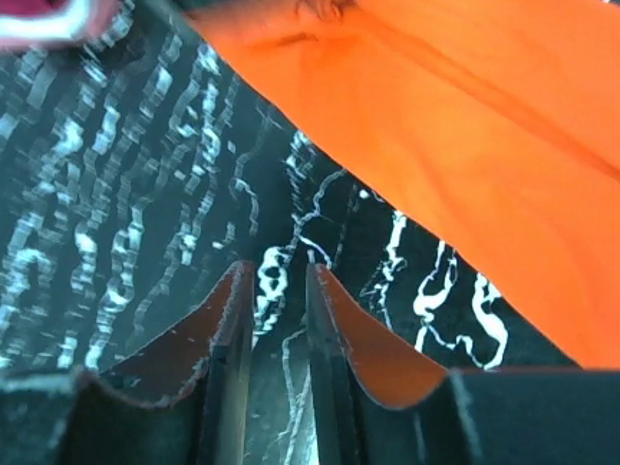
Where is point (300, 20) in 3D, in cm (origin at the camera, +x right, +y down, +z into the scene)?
(-0.9, -19.8, 51.5)

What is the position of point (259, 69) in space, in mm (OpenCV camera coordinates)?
(-49, -156, 529)

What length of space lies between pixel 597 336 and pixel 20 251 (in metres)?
0.541

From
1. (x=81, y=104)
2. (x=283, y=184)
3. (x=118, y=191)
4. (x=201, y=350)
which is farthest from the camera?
(x=81, y=104)

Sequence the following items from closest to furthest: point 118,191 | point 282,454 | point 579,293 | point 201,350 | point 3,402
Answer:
point 3,402, point 201,350, point 579,293, point 282,454, point 118,191

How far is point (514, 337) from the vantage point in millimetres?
375

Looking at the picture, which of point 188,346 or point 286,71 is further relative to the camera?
point 286,71

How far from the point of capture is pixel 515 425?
3.5cm

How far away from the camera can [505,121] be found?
42.0 cm

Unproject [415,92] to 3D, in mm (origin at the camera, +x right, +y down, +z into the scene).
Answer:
(85, -113, 453)

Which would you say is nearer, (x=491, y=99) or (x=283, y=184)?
(x=491, y=99)

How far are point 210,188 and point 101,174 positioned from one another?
14.3 centimetres

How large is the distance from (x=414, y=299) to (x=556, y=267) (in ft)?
0.316

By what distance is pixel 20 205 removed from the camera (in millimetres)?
611

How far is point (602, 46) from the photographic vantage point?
410 millimetres

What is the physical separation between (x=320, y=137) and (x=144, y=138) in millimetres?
202

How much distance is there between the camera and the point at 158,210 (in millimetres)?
529

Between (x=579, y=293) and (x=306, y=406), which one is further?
(x=306, y=406)

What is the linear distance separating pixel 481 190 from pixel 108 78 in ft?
1.432

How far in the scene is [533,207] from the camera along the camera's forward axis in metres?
0.394

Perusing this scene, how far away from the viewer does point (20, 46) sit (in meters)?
0.711

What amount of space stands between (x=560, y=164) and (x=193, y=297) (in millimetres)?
307

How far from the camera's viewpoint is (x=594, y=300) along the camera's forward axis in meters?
0.361
